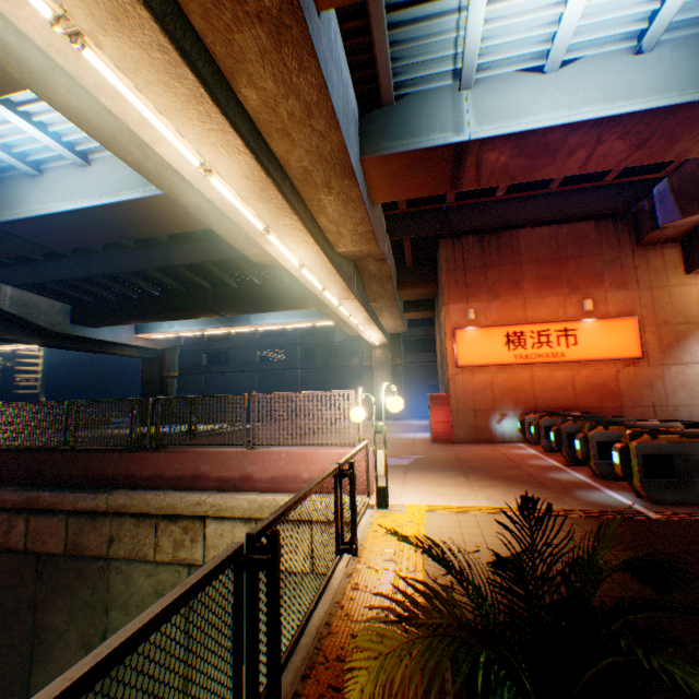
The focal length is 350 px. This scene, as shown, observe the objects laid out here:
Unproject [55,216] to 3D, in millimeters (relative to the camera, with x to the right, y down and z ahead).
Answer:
(-8797, -3966, 10445)

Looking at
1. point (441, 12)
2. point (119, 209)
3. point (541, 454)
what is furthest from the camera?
point (541, 454)

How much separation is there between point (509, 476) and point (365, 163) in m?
8.35

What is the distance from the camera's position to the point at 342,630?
3.08 metres

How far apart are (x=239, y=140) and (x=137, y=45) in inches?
67.5

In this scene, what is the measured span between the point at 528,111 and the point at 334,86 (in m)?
4.53

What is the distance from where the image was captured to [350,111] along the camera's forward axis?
739cm

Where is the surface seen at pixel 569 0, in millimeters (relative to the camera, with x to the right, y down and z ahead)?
(3913, -6205, 6215)

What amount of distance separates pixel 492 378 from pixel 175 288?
63.5ft

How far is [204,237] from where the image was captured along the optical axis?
15.3 metres

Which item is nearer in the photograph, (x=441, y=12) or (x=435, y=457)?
(x=441, y=12)

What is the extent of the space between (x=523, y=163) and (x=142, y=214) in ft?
35.2

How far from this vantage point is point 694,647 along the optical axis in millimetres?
2760

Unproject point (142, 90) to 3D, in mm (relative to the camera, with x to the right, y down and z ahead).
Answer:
(-2762, -3462, 4664)

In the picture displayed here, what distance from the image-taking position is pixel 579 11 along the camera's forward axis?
21.0 ft

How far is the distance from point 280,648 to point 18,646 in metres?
10.8

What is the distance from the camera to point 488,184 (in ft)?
31.3

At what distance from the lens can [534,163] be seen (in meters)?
8.73

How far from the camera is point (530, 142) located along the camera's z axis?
7988 millimetres

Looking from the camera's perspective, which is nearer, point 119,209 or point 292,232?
point 292,232

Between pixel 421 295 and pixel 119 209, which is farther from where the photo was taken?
pixel 421 295

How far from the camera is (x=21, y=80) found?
514 cm

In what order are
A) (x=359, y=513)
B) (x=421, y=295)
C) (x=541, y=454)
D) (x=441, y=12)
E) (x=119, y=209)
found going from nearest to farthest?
(x=359, y=513)
(x=441, y=12)
(x=119, y=209)
(x=541, y=454)
(x=421, y=295)
